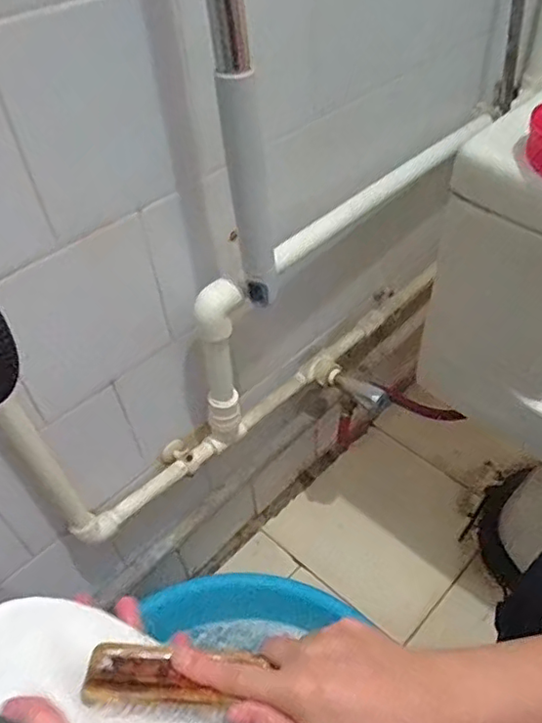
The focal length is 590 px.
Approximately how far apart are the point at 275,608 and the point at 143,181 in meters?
0.53

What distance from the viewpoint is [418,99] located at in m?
0.92

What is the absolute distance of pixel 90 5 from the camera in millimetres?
428

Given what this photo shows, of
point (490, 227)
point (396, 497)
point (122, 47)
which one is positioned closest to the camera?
point (122, 47)

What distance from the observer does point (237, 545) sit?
946mm

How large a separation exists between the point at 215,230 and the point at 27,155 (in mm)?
196

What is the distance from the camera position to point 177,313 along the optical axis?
24.08 inches

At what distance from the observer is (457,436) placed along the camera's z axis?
41.09 inches

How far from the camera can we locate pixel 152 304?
1.965 ft

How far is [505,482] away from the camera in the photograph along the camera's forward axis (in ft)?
3.24

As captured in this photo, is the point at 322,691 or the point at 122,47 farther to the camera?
the point at 122,47

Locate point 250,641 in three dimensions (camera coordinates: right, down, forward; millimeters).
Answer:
(-28, 375, 758)

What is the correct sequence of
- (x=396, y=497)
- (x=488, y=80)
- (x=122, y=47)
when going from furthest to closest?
(x=396, y=497), (x=488, y=80), (x=122, y=47)

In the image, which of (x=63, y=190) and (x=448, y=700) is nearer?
(x=448, y=700)

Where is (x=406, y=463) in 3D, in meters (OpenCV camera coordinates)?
(0.249, 0.188, 1.048)

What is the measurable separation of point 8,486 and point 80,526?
84mm

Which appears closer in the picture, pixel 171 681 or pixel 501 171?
pixel 171 681

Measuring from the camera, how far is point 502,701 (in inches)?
12.16

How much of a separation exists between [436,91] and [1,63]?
674 millimetres

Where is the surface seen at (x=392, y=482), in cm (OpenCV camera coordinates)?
(21.7, 21.7, 102.3)

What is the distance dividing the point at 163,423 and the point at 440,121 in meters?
0.63

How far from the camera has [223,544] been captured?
0.94 metres

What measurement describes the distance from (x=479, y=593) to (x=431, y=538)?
0.385 ft
